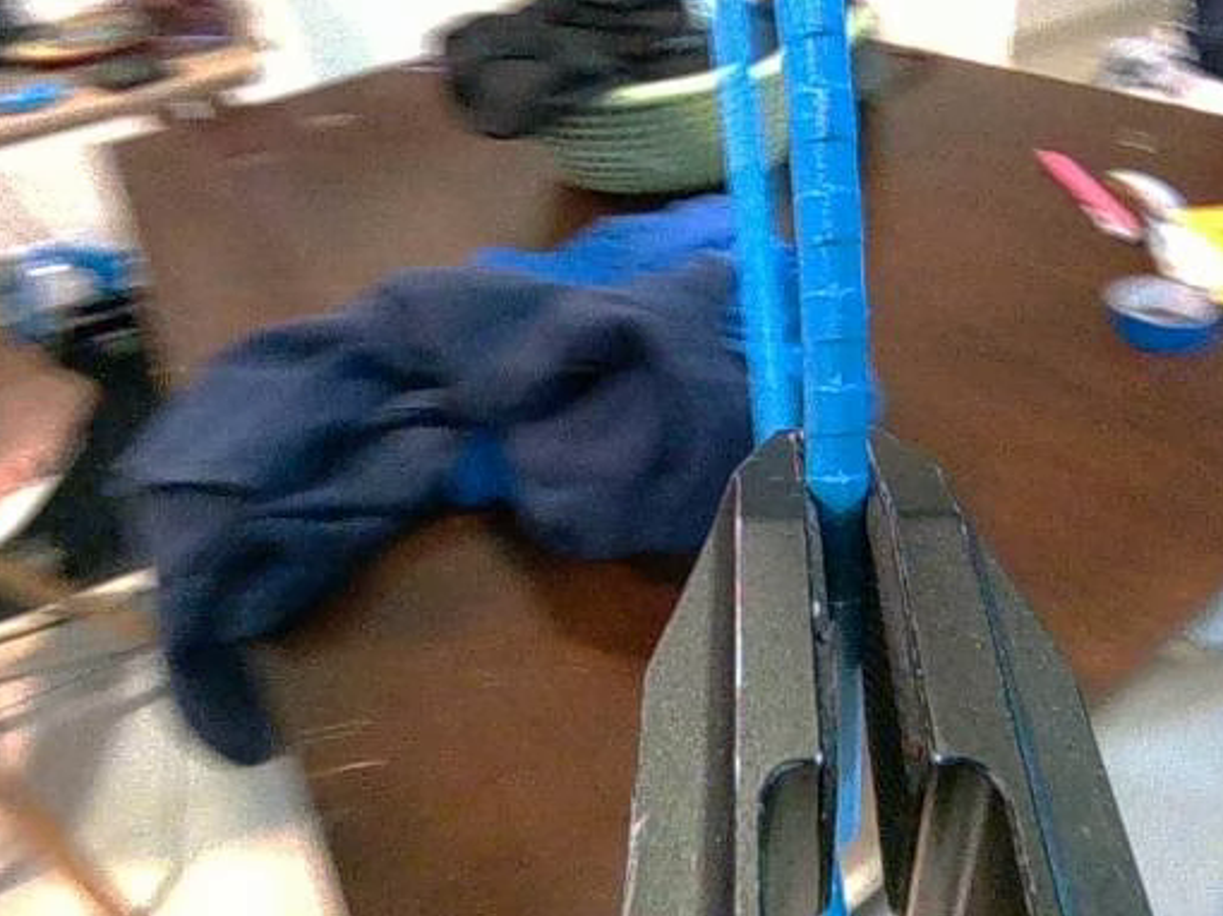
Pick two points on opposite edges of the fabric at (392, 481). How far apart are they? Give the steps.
Actual size ≈ 23.5 cm
Endpoints: (161, 595), (725, 319)
Size in the image = √((725 − 161)² + (595 − 319)²) = 628 px
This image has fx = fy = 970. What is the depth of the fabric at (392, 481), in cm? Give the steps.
Depth = focal length × actual size ÷ size in the image = 970 × 23.5 ÷ 628 = 36.3 cm
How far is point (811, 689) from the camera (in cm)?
6.9
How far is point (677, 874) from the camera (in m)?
0.062
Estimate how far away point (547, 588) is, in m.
0.347
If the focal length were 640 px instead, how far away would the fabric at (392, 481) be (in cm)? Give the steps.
Depth = focal length × actual size ÷ size in the image = 640 × 23.5 ÷ 628 = 23.9 cm
